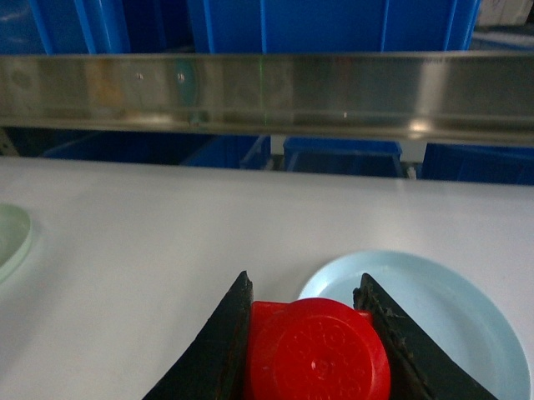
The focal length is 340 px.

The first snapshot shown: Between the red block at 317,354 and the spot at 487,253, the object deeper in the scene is the spot at 487,253.
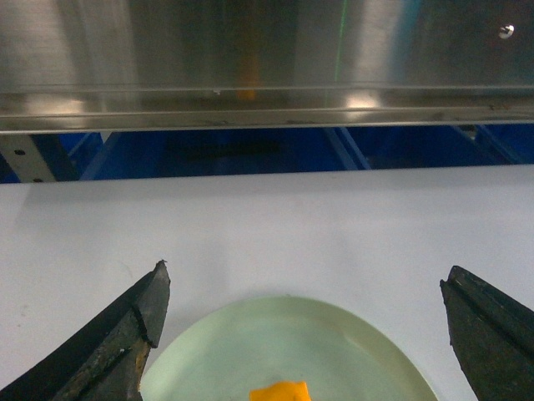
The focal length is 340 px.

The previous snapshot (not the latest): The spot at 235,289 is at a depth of 8.4cm.
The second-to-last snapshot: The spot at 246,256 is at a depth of 38.3cm.
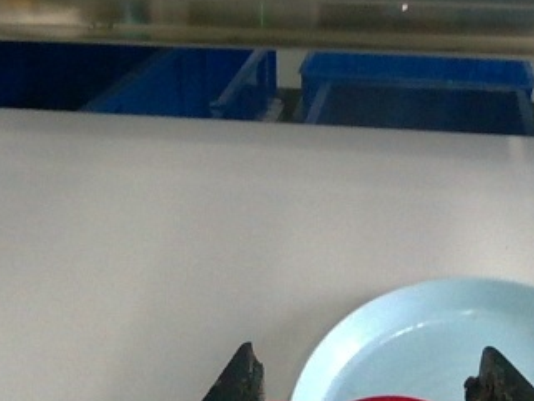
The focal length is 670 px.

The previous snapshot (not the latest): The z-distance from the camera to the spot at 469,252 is 29.4cm.
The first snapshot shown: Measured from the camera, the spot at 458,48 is 35.6cm away.
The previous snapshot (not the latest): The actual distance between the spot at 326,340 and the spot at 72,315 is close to 18.2cm.
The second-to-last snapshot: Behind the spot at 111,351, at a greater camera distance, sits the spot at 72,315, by 16.8cm.
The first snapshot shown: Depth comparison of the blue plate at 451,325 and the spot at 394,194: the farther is the spot at 394,194.
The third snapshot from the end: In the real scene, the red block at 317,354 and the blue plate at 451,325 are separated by 28.3cm, point to point.
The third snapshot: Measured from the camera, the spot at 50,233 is 43.6cm away.
